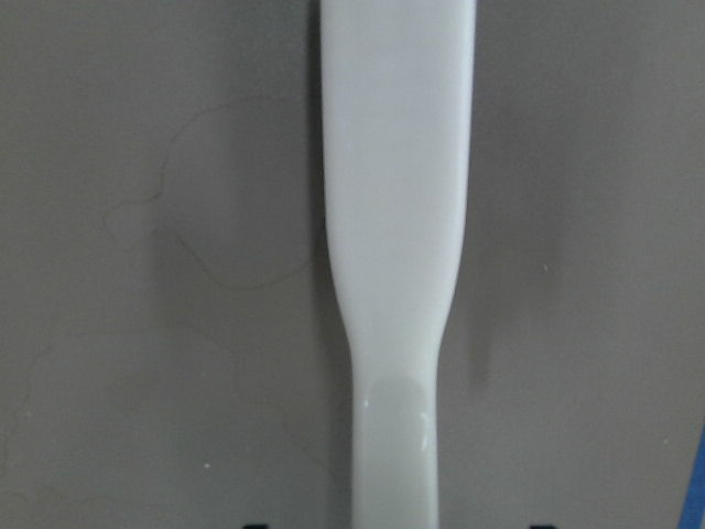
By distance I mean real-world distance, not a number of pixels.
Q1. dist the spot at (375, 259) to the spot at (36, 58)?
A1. ~13.6 cm.

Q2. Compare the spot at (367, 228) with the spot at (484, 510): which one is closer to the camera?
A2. The spot at (367, 228).

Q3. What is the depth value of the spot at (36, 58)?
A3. ~17.4 cm.

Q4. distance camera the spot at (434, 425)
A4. ~16.1 cm.

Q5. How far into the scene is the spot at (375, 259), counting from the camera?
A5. ~14.7 cm.

